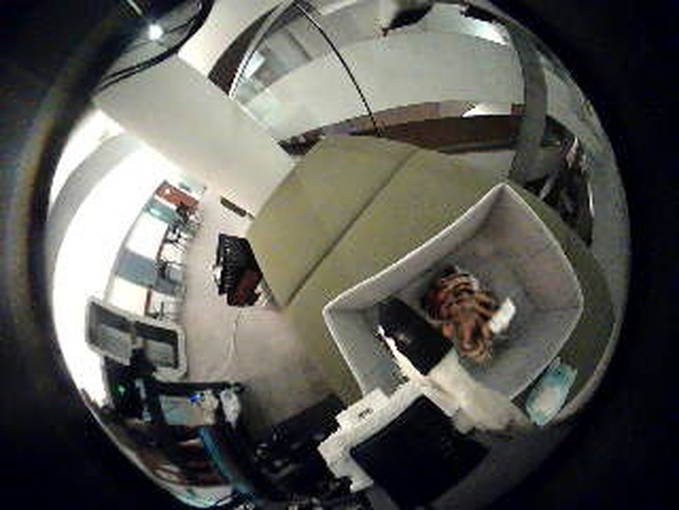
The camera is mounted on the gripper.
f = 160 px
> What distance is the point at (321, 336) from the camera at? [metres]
0.402 metres
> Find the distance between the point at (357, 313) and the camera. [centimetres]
31.6 centimetres
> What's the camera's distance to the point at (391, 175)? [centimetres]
48.3 centimetres
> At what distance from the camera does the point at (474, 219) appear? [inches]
7.7 inches
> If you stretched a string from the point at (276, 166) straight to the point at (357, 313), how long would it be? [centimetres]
100.2 centimetres
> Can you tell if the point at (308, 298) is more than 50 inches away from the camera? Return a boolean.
False
